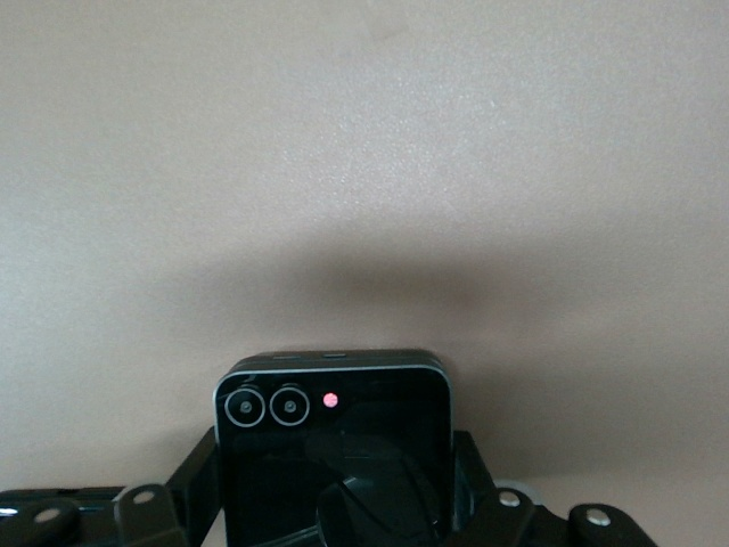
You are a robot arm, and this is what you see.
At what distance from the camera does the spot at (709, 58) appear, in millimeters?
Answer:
Roughly 126 millimeters from the viewpoint.
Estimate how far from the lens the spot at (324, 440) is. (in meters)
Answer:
The depth is 0.135 meters.
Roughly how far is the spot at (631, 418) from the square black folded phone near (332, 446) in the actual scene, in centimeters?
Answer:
Approximately 9.7 centimeters.
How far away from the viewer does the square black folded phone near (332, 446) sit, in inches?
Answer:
It's roughly 5.3 inches from the lens.
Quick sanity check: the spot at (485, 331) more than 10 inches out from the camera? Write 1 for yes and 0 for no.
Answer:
0
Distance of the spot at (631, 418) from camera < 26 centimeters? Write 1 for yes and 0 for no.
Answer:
1
